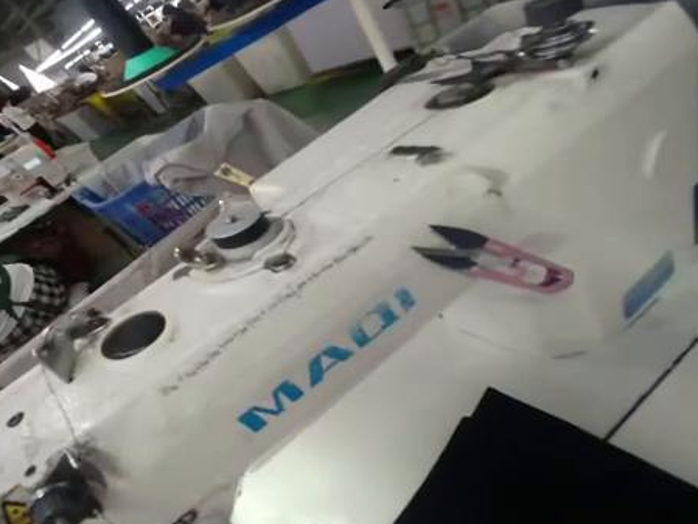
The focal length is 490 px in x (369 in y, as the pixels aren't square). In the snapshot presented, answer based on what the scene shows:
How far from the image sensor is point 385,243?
196 mm

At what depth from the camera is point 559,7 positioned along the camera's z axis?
22.9cm

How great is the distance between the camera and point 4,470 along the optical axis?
5.36 inches

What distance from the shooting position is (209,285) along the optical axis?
0.185 m

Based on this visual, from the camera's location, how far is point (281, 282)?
180 mm

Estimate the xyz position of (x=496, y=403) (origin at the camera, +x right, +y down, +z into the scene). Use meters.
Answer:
(0.081, 0.109, 0.311)

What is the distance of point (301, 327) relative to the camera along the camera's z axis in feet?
0.593

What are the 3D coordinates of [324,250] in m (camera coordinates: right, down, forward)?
(-0.011, -0.006, 0.188)

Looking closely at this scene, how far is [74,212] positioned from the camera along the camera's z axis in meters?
1.726

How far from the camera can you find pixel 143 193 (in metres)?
1.303

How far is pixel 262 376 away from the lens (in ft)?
0.575

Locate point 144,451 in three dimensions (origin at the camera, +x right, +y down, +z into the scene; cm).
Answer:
(-6.9, 8.7, 15.3)
